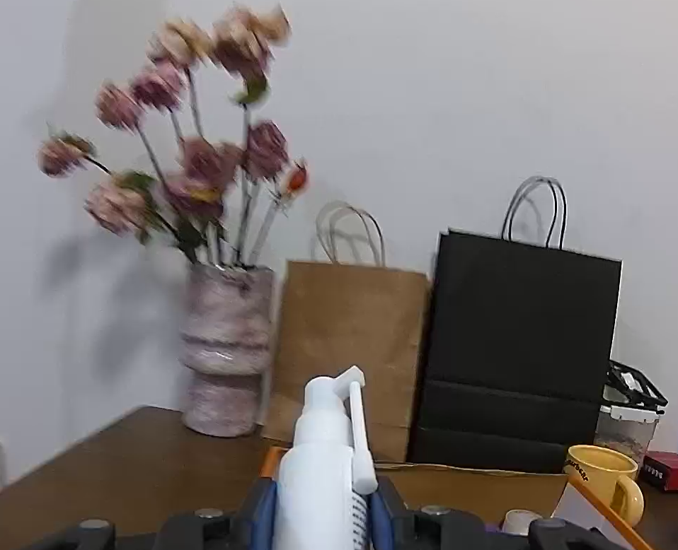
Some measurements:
The z-distance from the camera to the surface at (500, 502) is 50.7 centimeters.
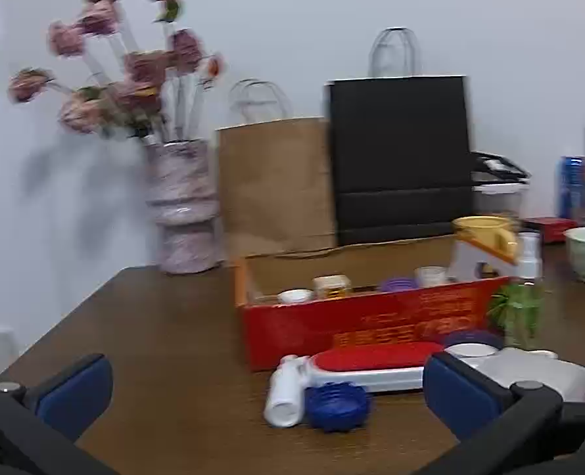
The z-distance from the camera to the surface at (173, 246) is 88.3 centimeters.
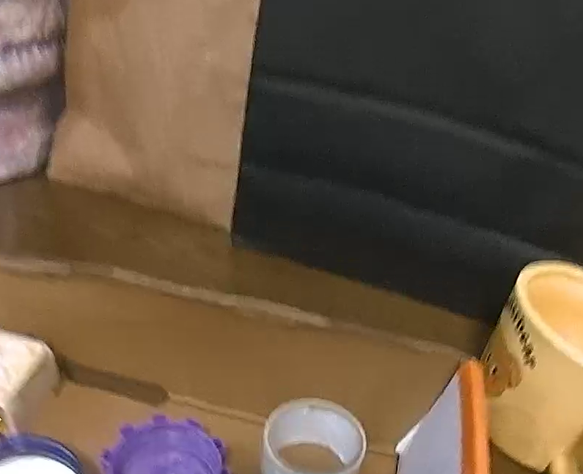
The z-distance from the camera to the surface at (20, 59) is 43.1 centimeters.
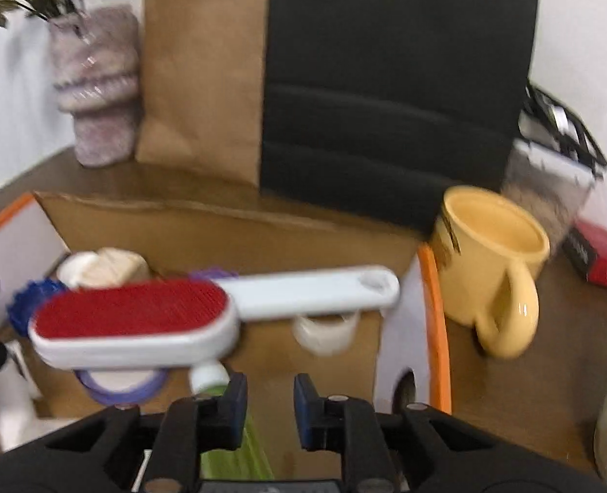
The z-distance from the camera to the surface at (148, 47) is 41.6 centimeters.
